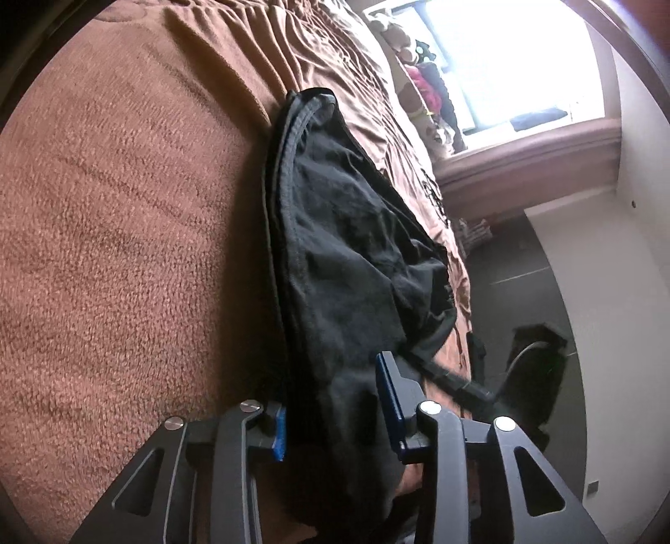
How far is the spot at (153, 130) located from the brown bed near (125, 234)? Reply in plain English. The estimated distance from the brown bed near (125, 234) to the spot at (153, 130) is 2.2 inches.
Could you check which is nearer to the camera, the spot at (530, 190) or the spot at (156, 219)? Reply in plain English. Depth-wise, of the spot at (530, 190) and the spot at (156, 219), the nearer is the spot at (156, 219).
If I drew a straight line from the spot at (271, 452) to the spot at (156, 219), how long would it be? Reply in plain English. The straight-line distance between the spot at (271, 452) and the spot at (156, 219) is 3.5 inches.
